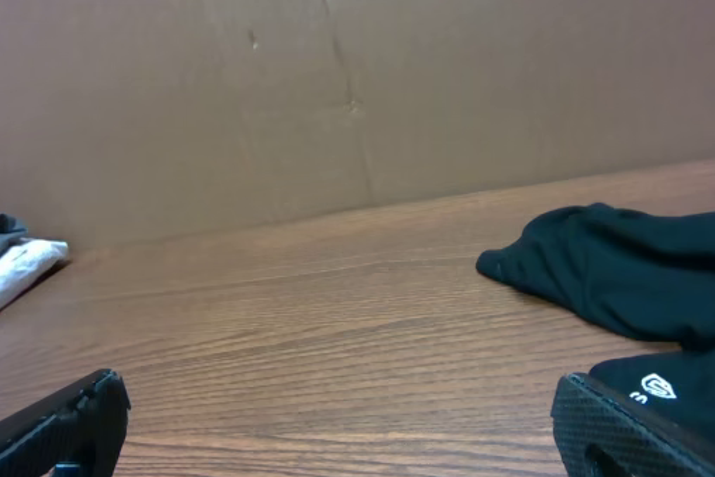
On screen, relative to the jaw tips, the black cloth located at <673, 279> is higher.
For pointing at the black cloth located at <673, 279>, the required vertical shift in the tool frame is down.
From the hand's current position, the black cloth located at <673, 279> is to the right.
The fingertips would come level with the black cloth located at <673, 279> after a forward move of 9.0 in.
